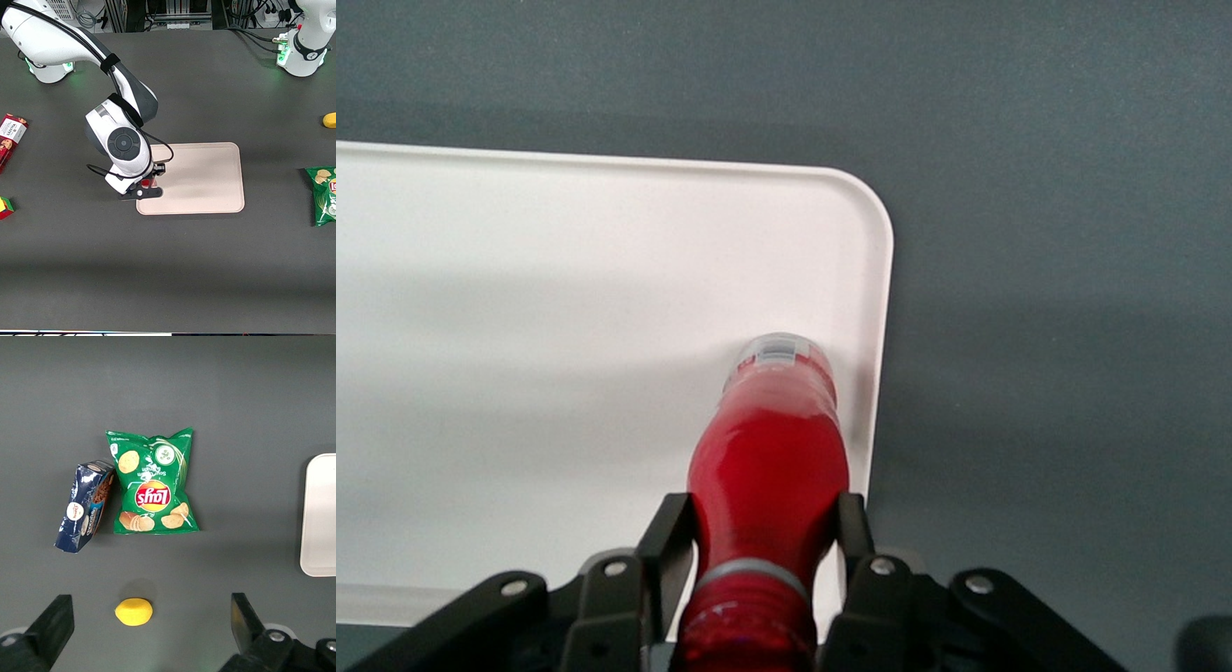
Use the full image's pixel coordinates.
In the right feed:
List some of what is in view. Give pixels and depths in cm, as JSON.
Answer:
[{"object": "small red-labelled coke bottle", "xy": [763, 461], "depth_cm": 15.2}]

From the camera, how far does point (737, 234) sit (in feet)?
0.855

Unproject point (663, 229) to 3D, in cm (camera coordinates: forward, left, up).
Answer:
(26.1, 6.2, 5.2)

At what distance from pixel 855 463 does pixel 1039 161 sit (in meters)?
0.176

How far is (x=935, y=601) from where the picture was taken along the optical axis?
0.102 meters

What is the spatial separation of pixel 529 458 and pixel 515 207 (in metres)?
0.135

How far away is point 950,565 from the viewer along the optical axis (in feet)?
1.022

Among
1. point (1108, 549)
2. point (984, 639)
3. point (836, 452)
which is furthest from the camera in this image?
point (1108, 549)

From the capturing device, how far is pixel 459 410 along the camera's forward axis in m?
0.287

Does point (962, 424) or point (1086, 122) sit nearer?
point (1086, 122)

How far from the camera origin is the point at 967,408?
28.5cm

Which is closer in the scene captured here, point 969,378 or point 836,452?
point 836,452

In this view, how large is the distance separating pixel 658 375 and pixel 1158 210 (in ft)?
0.851

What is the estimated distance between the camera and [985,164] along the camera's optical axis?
0.252 metres

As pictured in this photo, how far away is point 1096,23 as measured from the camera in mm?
235

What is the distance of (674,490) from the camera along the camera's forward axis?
0.979ft

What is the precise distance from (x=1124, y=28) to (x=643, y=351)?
0.882 ft

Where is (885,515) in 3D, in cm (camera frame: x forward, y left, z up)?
(30.3, -5.3, -10.1)
